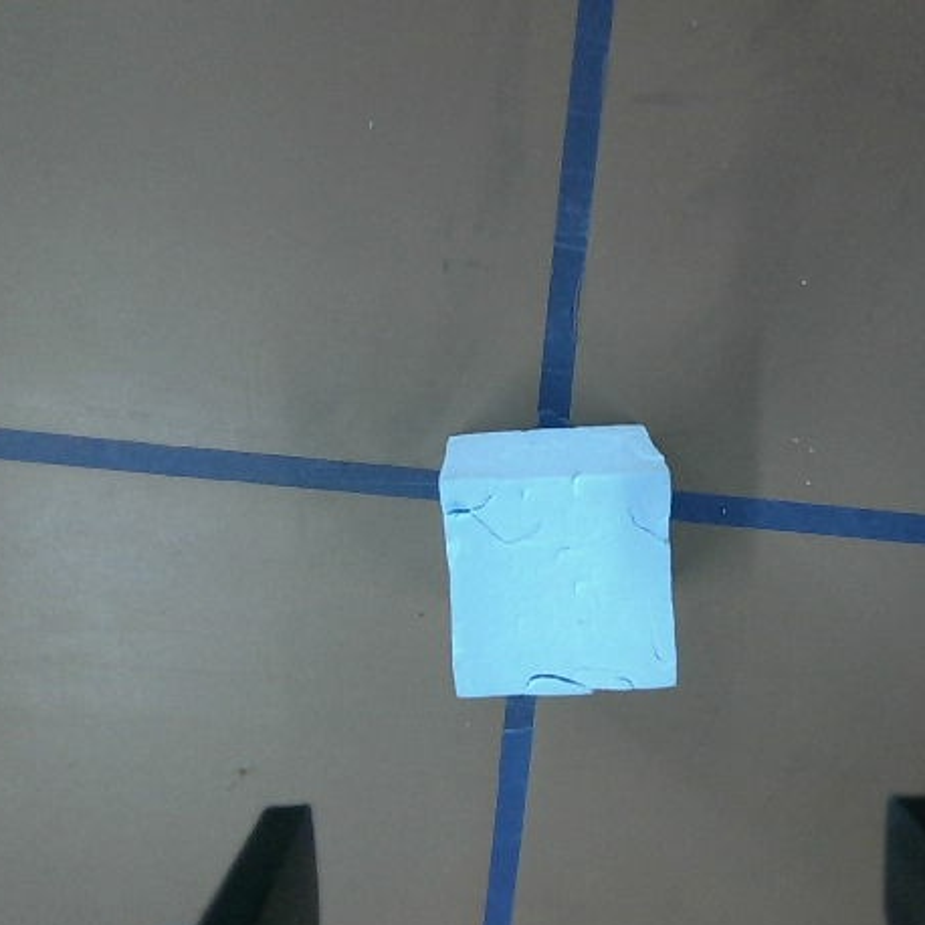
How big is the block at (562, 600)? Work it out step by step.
Actual span ≈ 7.5 cm
Endpoints: (552, 431), (568, 693)
Span in the image = √((568 - 552)² + (693 - 431)²) = 262 px
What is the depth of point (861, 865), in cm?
33.3
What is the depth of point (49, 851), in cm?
33.0
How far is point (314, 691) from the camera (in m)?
0.315
